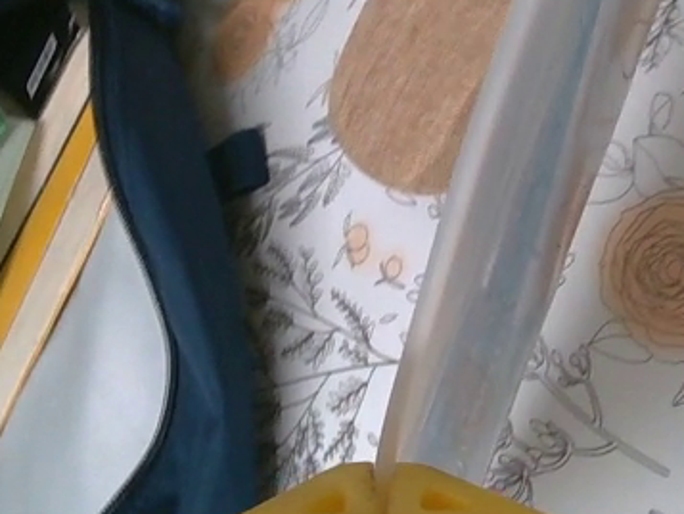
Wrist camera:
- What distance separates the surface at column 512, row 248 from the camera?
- 0.119 m
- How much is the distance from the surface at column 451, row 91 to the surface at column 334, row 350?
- 0.100 m
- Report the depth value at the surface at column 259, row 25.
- 0.316 m
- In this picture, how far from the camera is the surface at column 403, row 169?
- 0.200 m
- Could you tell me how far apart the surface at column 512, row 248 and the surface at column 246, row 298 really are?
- 0.180 m
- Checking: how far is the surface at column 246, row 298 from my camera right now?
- 0.287 m
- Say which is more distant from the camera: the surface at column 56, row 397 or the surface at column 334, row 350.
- the surface at column 56, row 397
